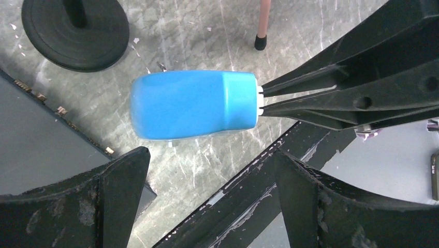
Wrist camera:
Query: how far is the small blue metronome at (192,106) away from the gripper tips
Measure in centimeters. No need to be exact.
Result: approx 4 cm
